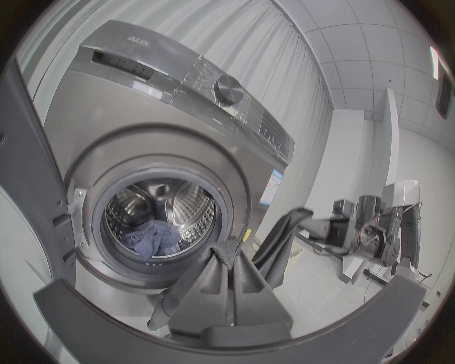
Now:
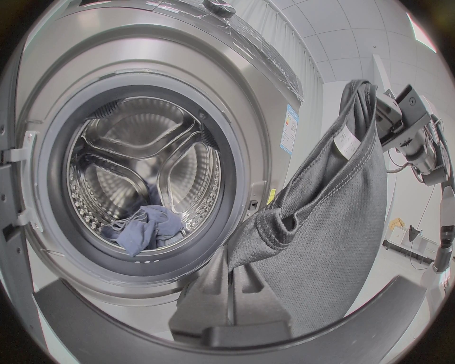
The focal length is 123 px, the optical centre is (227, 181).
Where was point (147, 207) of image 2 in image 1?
[156, 222]
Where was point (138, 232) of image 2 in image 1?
[150, 244]
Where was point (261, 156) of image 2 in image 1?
[242, 210]
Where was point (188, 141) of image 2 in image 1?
hidden
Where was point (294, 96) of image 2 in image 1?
[281, 162]
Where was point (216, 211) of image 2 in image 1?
[207, 237]
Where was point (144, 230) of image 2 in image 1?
[154, 242]
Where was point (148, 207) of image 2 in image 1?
[156, 222]
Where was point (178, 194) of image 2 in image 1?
[179, 208]
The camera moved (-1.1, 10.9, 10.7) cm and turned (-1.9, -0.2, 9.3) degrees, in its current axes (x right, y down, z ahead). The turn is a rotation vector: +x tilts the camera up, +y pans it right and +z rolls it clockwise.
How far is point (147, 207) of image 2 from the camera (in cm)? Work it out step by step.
In image 1: (156, 222)
Lens distortion: too large to triangulate
Depth by eye ≈ 32.6 cm
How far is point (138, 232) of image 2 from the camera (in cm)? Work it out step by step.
In image 1: (150, 244)
Lens distortion: too large to triangulate
Depth by eye ≈ 21.9 cm
